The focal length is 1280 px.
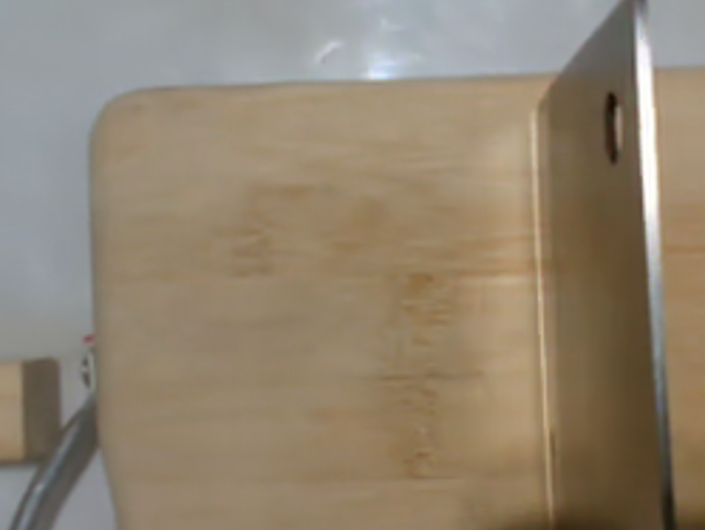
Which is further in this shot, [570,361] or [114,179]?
[114,179]

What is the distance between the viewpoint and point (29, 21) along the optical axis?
0.910 feet

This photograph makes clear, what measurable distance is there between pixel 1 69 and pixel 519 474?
0.138 m

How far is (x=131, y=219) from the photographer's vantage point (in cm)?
25.3

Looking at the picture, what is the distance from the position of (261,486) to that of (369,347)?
3.4 centimetres

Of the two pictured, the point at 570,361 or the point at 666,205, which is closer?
the point at 570,361

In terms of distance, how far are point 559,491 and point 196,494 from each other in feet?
0.231

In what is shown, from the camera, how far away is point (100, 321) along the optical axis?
0.254 meters

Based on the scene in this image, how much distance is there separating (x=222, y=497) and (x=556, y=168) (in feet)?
0.305

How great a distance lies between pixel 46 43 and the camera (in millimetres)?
277

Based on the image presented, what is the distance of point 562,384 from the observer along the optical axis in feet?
0.703

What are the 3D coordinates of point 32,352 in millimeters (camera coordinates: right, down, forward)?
(-68, 19, 273)

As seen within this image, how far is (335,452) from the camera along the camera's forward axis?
0.249 meters

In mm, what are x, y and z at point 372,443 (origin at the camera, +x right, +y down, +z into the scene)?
(4, 35, 248)

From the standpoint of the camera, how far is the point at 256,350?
9.87 inches

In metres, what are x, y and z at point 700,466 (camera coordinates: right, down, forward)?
(0.067, 0.039, 0.244)

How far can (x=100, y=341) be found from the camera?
0.833ft

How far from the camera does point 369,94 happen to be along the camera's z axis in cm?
25.1

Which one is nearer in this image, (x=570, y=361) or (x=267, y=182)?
(x=570, y=361)

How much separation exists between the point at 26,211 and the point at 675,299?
0.136 metres
